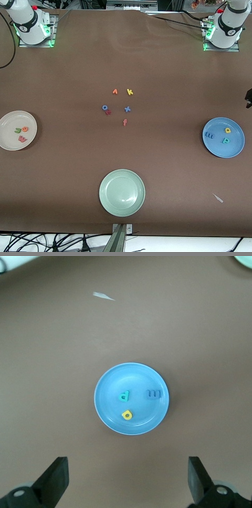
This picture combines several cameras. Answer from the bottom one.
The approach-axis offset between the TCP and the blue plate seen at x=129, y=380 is 39.0 cm.
